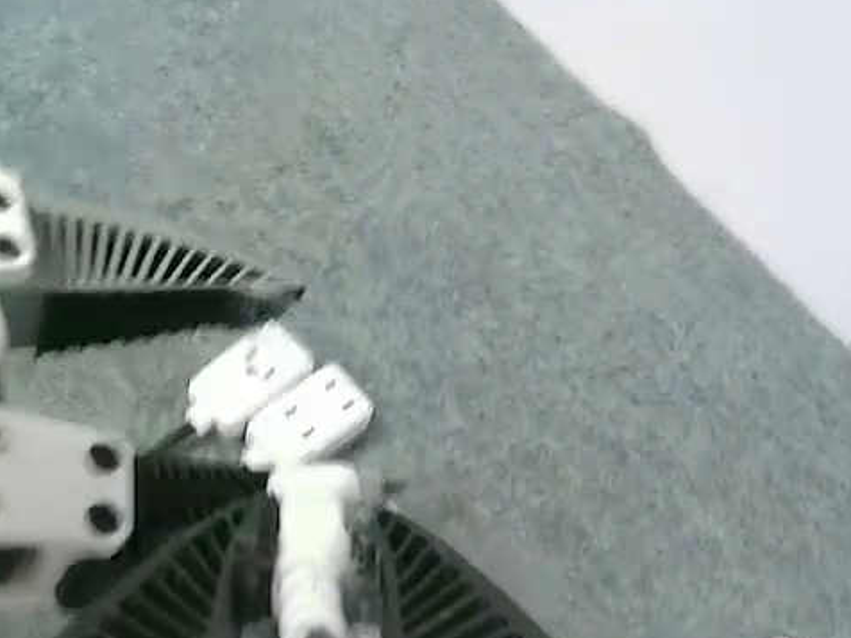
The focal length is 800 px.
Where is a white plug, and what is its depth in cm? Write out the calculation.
Pixel: (265, 363)
Endpoints: (192, 426), (293, 338)
Size in pixels = √((293 - 192)² + (426 - 338)²) = 134 px
True size ≈ 5.6 cm
Depth = focal length × true size / size in pixels = 800 × 5.6 / 134 = 33.4 cm
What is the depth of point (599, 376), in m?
0.397
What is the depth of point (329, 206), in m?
0.415
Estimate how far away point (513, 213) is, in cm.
44.2
